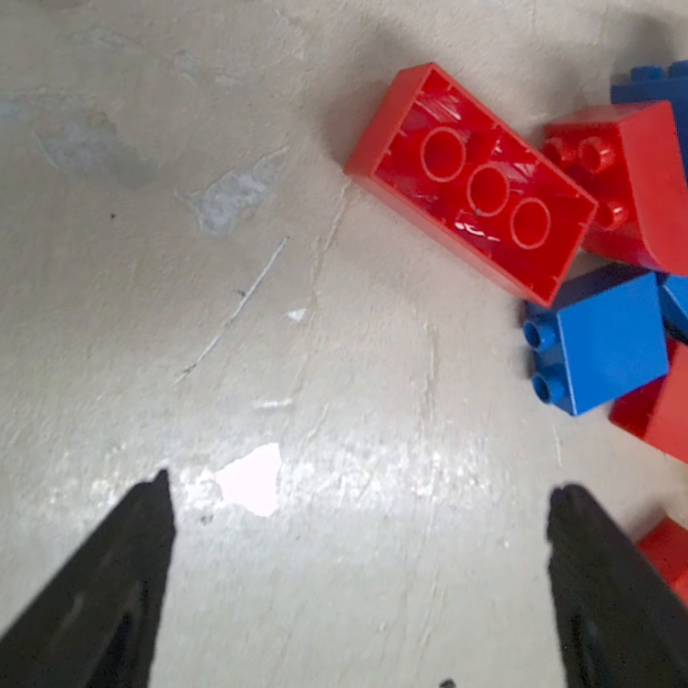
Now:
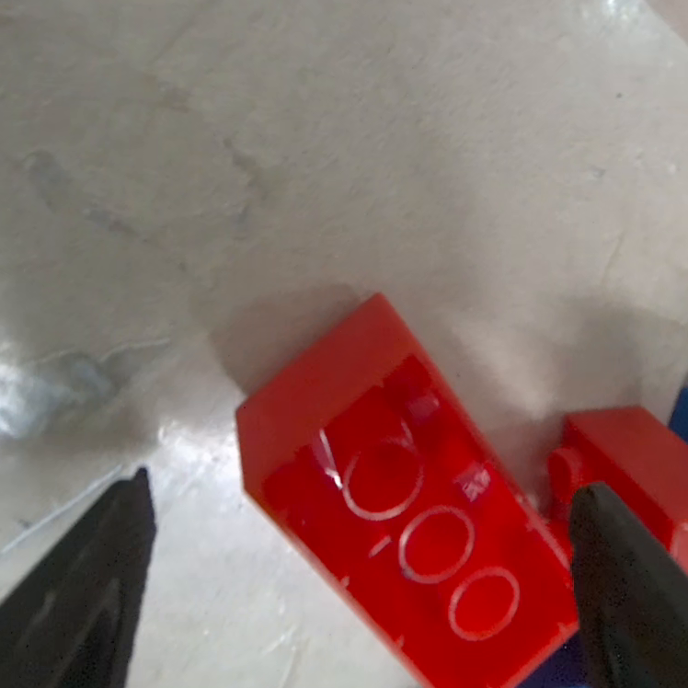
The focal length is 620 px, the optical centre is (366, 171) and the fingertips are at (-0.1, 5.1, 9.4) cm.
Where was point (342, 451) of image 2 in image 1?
[413, 144]
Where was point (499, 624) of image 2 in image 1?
[544, 235]
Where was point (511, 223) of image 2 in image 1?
[464, 11]
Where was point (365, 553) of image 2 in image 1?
[448, 205]
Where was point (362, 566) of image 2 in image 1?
[449, 214]
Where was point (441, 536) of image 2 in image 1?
[489, 185]
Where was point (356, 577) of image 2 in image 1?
[449, 222]
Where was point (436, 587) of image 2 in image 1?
[497, 217]
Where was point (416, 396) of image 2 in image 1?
[444, 96]
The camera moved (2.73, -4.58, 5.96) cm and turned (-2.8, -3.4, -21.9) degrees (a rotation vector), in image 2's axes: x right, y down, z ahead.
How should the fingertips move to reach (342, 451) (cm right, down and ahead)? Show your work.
In image 1: (413, 144)
Lens distortion: small
Without the rotation = (413, 144) rotated by (2.8, 3.4, 21.9) degrees = (462, 141)
Parallax in y = 141 - 451 = -310 px
Pixels from centre = 141 - 171 = -30 px
Depth = (focal length × move down - pixels from centre × move ahead) / parallax = (620 × (-4.58) - (-30) × 5.96) / (-310) = (-2839.6 - (-178.8)) / (-310) = -2660.8 / (-310) = 8.6 cm
Right of the camera ≈ -0.3 cm
Down from the camera ≈ 3.6 cm
Offset = (right, down, depth) - fingertips = (-0.3, 3.6, 8.6) - (-0.1, 5.1, 9.4) = (-0.2, -1.5, -0.8) cm
Between the fingers? maybe
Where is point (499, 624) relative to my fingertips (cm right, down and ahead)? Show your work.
In image 1: (544, 235)
Lens distortion: small
Without the rotation = (544, 235) rotated by (2.8, 3.4, 21.9) degrees = (551, 275)
Parallax in y = 275 - 624 = -349 px
Pixels from centre = 275 - 171 = 104 px
Depth = (focal length × move down - pixels from centre × move ahead) / parallax = (620 × (-4.58) - 104 × 5.96) / (-349) = (-2839.6 - 619.84) / (-349) = -3459.44 / (-349) = 9.9 cm
Right of the camera ≈ 2.1 cm
Down from the camera ≈ 6.8 cm
Offset = (right, down, depth) - fingertips = (2.1, 6.8, 9.9) - (-0.1, 5.1, 9.4) = (2.2, 1.7, 0.5) cm
Between the fingers? maybe
